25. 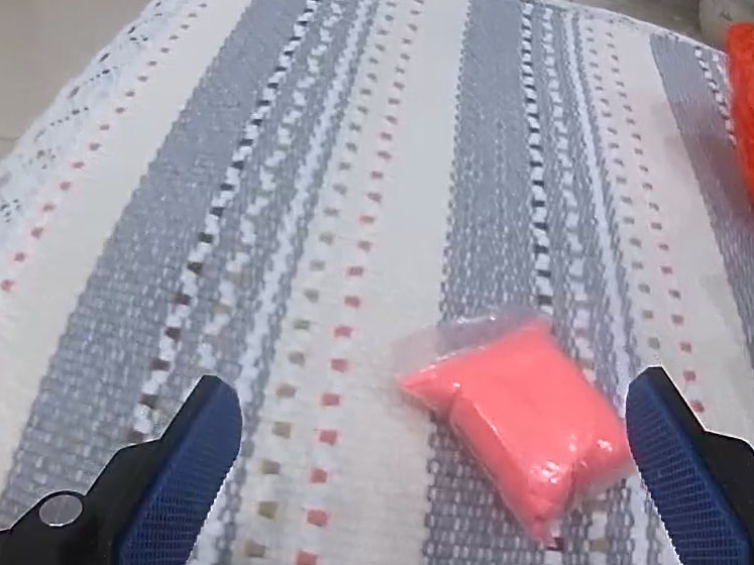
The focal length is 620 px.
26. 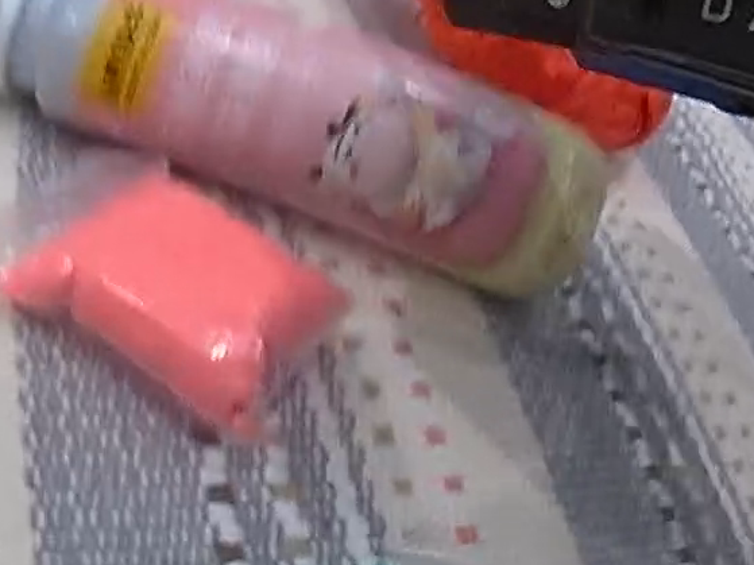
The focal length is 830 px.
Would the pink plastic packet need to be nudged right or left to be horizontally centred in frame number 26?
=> Right.
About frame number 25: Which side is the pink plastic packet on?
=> Right.
